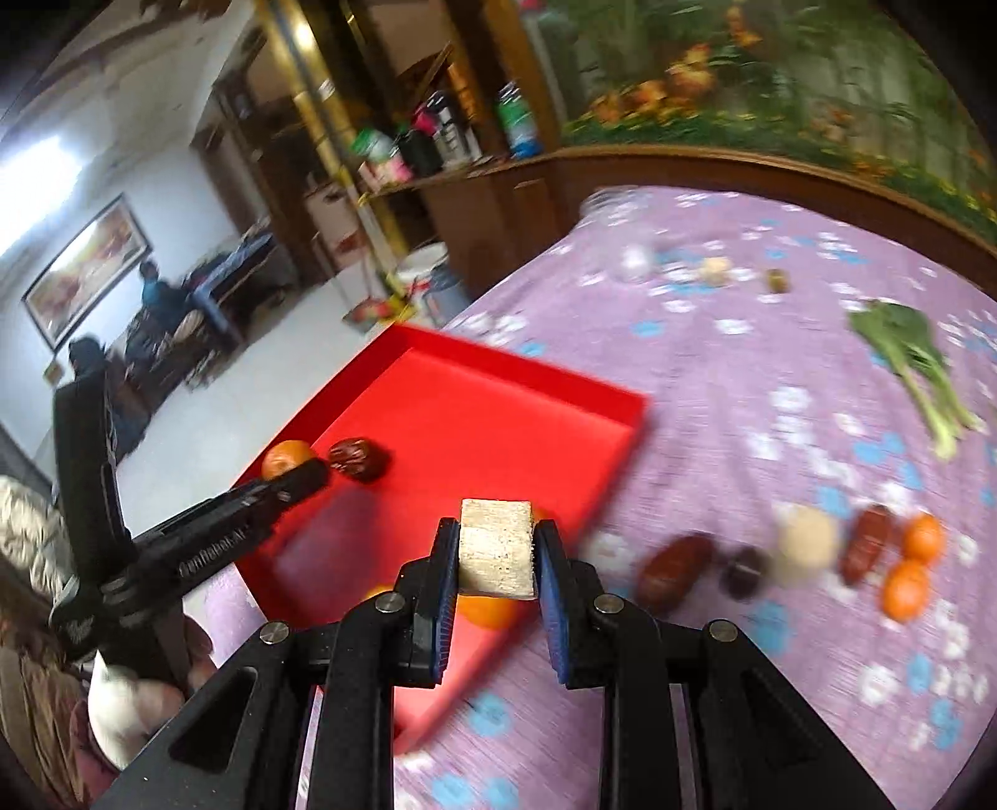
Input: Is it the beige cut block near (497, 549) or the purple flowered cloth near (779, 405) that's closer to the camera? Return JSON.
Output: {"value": "beige cut block"}
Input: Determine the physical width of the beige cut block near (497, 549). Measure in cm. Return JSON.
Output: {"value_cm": 2.1}
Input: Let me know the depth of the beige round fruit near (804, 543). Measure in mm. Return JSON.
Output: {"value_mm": 129}
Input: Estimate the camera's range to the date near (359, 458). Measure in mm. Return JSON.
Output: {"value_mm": 249}
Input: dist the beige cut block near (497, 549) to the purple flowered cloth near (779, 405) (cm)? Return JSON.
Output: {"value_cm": 23.0}
